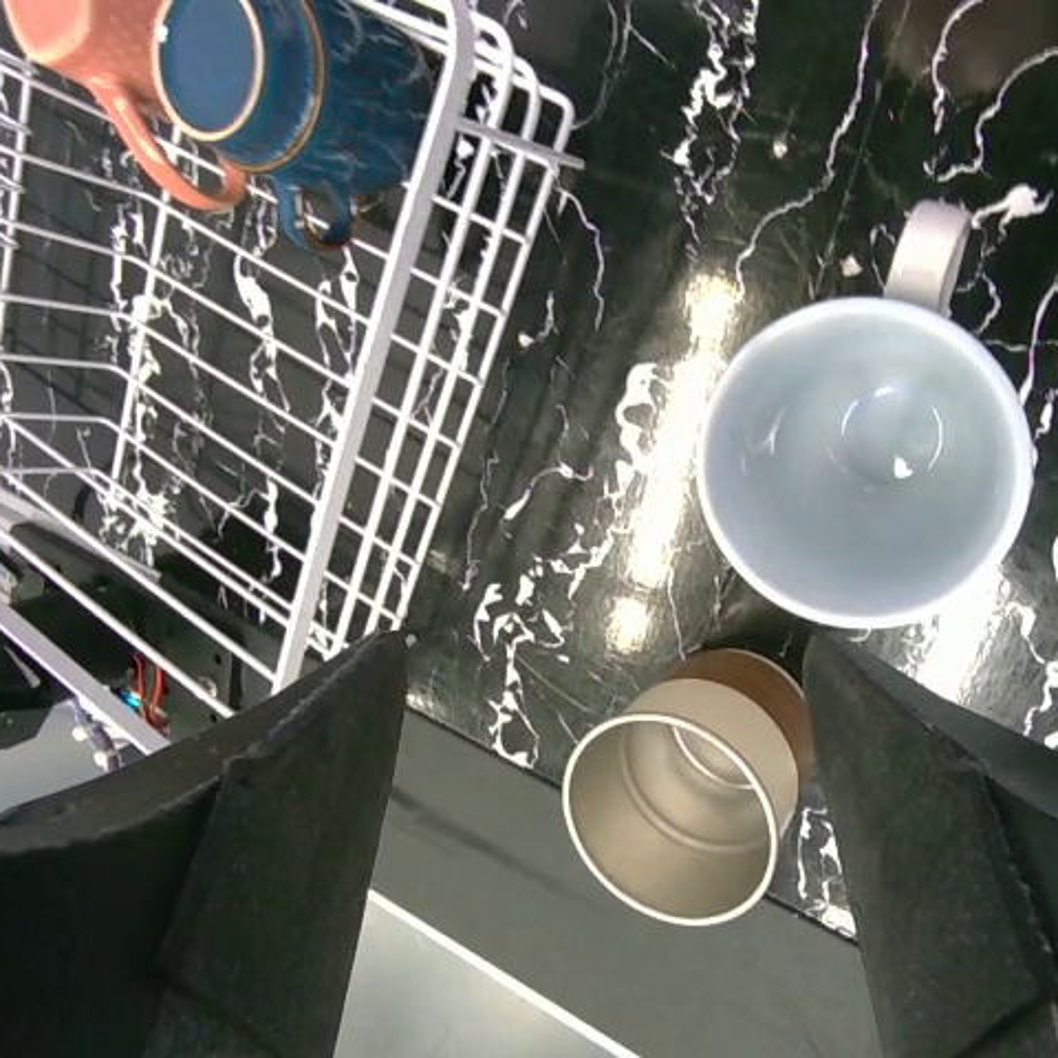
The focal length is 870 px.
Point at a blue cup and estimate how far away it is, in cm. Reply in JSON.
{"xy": [307, 93], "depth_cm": 27.7}
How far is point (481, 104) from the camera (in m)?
0.35
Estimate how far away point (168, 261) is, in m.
0.45
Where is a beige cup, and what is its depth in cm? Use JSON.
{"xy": [684, 783], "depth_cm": 35.7}
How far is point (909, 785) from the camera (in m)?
0.10
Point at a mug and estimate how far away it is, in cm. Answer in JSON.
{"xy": [865, 452], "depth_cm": 29.4}
